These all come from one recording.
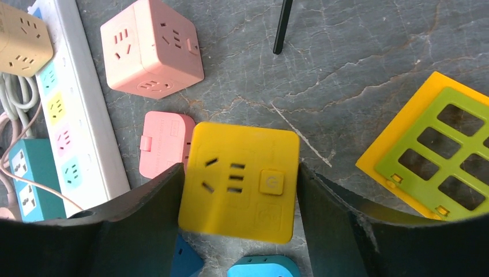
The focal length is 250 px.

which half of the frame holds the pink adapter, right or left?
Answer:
Left.
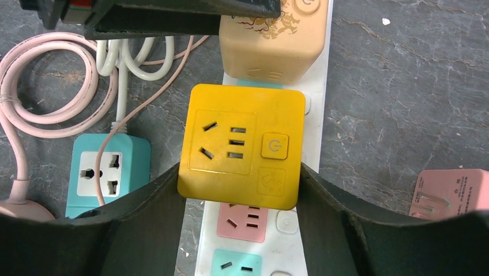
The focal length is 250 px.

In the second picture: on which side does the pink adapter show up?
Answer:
Right.
